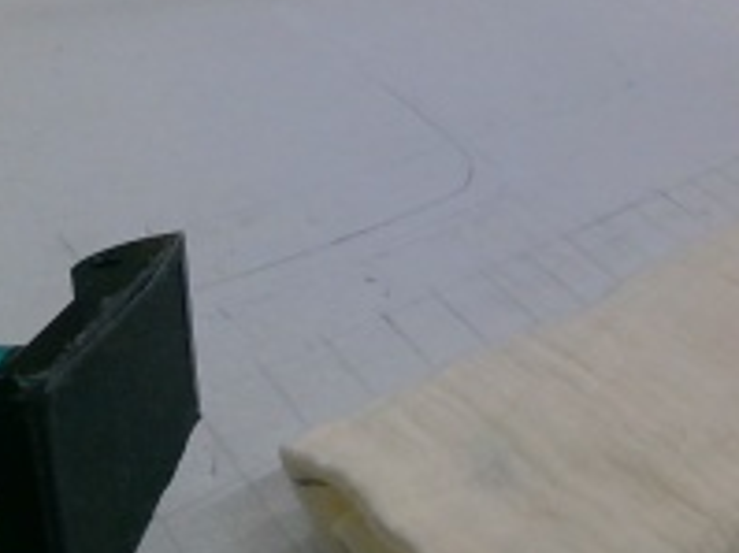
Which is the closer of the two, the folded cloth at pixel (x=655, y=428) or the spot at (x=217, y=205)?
folded cloth at pixel (x=655, y=428)

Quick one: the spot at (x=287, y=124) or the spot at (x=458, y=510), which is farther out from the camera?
spot at (x=287, y=124)

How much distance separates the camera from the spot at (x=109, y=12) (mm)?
334

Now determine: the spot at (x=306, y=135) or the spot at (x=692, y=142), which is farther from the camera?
spot at (x=692, y=142)

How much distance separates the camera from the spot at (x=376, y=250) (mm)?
248

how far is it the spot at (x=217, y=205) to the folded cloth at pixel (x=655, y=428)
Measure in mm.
144

